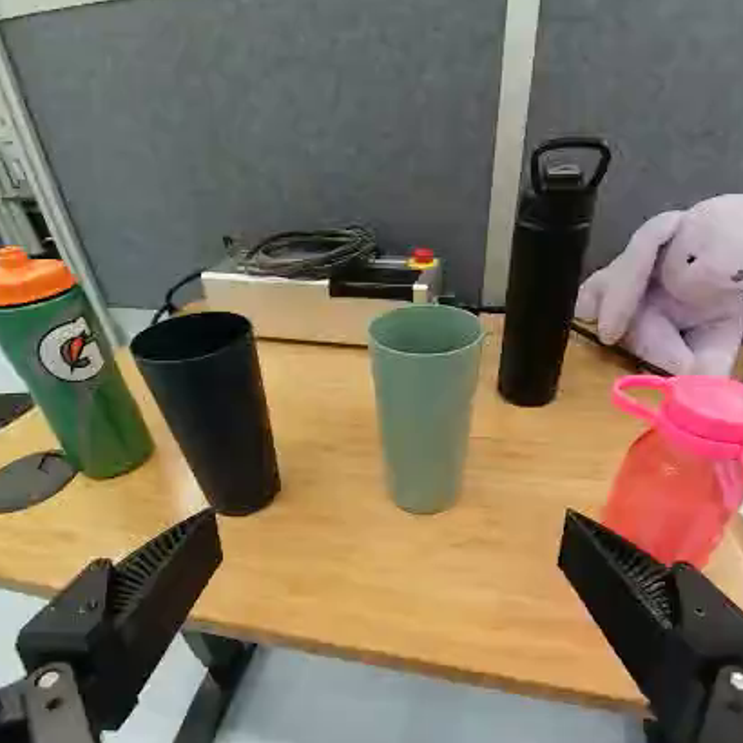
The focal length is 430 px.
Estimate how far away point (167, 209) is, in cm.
76.7
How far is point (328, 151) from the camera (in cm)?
67.0
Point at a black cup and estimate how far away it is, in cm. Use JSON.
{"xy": [196, 359], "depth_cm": 28.5}
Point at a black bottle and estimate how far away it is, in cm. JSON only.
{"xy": [553, 214], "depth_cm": 38.2}
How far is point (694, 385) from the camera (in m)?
0.24
